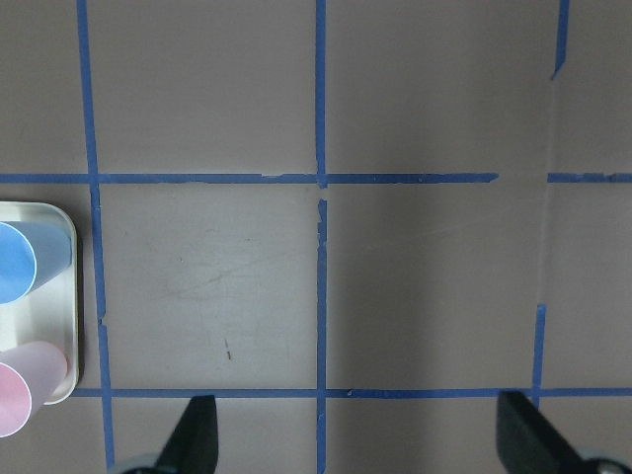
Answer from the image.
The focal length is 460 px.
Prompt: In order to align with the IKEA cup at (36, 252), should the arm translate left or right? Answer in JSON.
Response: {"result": "left"}

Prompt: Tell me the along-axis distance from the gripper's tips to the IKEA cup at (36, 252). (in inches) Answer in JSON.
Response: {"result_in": 9.8}

